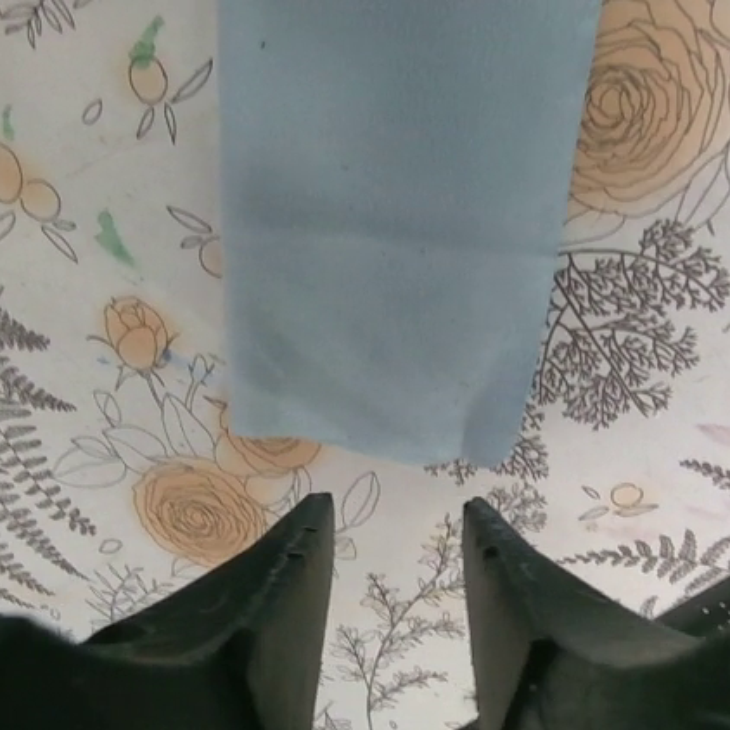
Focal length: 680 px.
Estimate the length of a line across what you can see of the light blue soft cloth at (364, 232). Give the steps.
Real span ≈ 7.1 cm
Opposite edges: (224, 232), (559, 232)
Span in pixels = 559 - 224 = 335 px
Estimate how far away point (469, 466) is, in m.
0.169
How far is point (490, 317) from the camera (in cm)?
14.7
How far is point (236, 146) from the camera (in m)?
0.136
